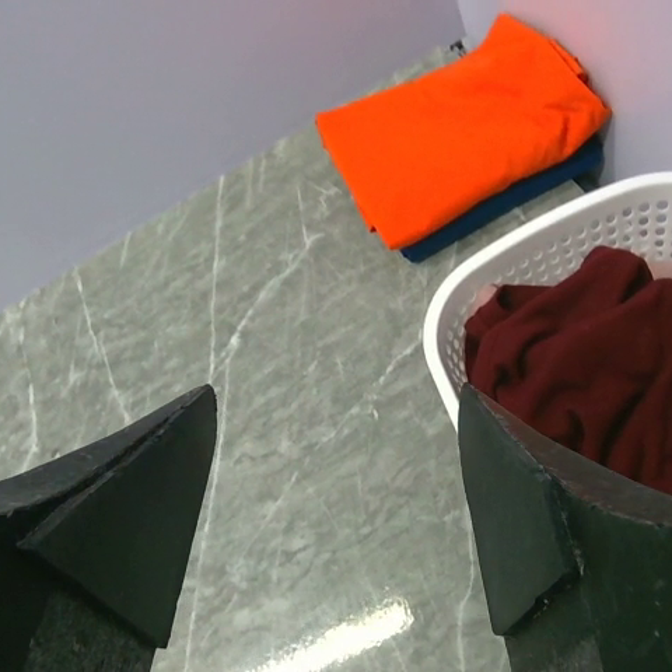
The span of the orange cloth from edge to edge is 8.9 inches.
